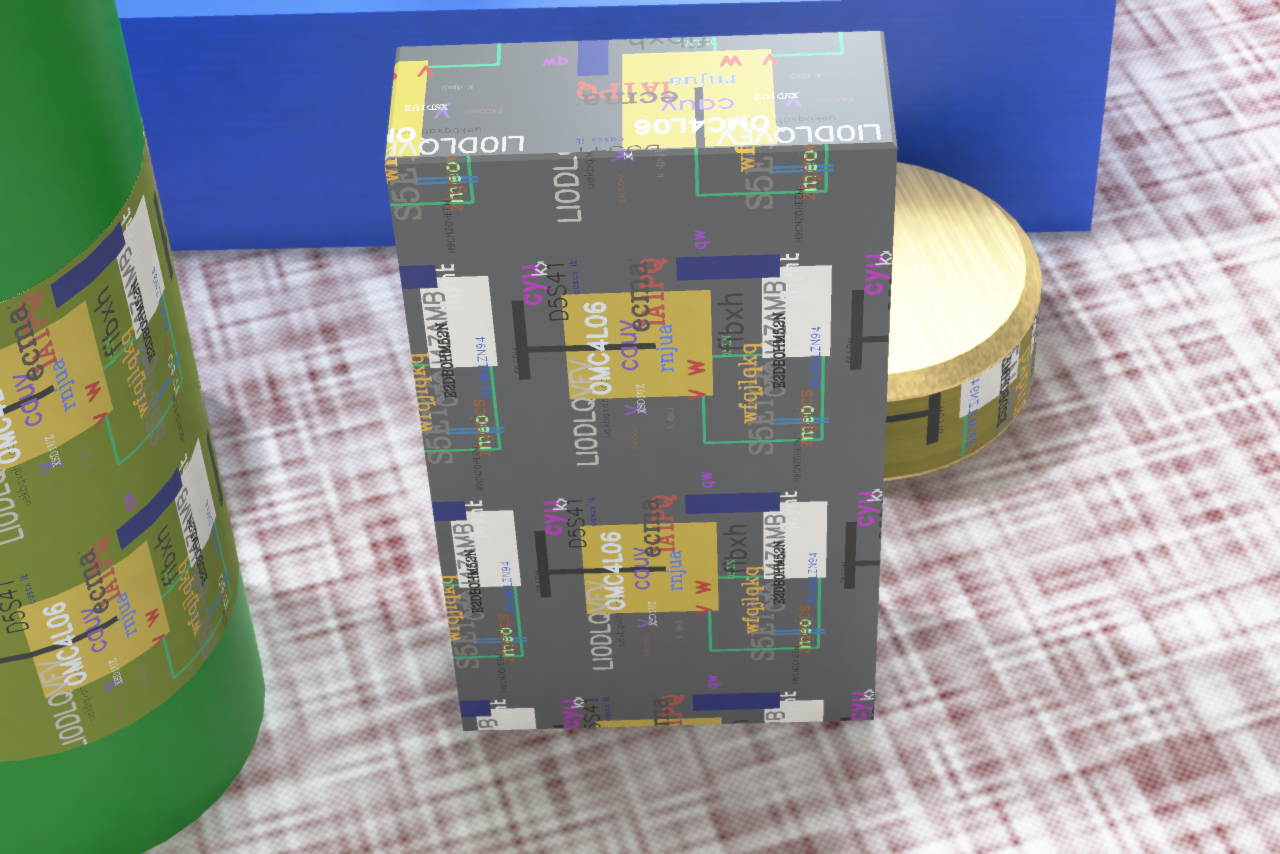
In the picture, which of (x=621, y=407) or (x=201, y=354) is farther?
(x=201, y=354)

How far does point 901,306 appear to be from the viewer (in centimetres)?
60.5

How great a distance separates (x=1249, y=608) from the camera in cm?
58.2

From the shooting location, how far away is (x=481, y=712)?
56.0 centimetres

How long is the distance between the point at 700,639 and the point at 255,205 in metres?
0.198

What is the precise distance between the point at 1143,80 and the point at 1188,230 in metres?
0.064

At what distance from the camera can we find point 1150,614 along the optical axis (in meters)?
0.582

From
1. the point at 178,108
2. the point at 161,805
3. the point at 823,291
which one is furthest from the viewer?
the point at 178,108

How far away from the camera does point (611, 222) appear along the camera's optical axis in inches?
18.18

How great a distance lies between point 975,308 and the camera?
603mm

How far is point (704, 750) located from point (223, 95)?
8.30 inches

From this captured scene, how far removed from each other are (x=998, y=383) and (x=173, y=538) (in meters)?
0.203

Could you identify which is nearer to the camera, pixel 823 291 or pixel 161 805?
pixel 823 291

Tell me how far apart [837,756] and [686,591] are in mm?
55

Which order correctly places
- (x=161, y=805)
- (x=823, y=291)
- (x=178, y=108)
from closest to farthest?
1. (x=823, y=291)
2. (x=161, y=805)
3. (x=178, y=108)

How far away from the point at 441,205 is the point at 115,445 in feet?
0.250

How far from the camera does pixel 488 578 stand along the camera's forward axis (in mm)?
529

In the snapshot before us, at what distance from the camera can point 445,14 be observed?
2.059 feet

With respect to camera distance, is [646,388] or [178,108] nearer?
[646,388]

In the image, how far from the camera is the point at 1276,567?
590 mm

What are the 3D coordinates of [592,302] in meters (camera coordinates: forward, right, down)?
(0.475, -0.009, -0.023)

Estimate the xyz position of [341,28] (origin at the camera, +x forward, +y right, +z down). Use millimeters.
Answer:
(631, -73, -97)

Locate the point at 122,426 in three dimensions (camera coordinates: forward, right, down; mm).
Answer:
(475, -95, 0)
